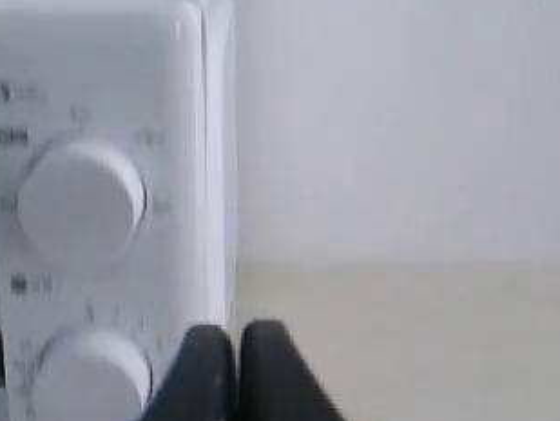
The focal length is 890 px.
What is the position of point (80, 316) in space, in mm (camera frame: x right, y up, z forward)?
(-78, -41, 351)

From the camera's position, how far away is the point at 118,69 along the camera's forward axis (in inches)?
12.38

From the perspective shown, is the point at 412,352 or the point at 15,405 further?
the point at 412,352

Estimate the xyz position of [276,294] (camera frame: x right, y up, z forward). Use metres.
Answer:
(-0.003, -0.063, 0.676)

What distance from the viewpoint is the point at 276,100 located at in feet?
2.158

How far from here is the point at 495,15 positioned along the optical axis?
24.88 inches

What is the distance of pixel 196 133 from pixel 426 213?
0.394 m

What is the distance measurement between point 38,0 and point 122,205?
0.080 meters

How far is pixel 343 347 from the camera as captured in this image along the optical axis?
0.608m

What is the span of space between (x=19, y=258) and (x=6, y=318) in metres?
0.027

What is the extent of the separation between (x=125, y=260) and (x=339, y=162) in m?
0.357

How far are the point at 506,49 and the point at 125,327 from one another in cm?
39.9

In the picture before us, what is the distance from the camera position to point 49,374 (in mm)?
349

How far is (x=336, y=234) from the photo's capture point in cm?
70.4

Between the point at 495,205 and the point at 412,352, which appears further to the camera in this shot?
the point at 495,205

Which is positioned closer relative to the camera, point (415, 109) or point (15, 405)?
point (15, 405)

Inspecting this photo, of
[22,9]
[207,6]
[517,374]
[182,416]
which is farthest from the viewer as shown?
[517,374]

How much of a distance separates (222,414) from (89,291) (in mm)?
262

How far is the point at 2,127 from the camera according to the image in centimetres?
32.2

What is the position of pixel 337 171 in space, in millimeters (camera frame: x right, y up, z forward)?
(44, 30, 681)

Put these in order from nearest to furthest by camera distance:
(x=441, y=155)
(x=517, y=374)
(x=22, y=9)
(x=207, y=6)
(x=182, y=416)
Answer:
1. (x=182, y=416)
2. (x=22, y=9)
3. (x=207, y=6)
4. (x=517, y=374)
5. (x=441, y=155)

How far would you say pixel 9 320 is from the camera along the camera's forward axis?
1.156ft

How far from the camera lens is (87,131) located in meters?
0.323
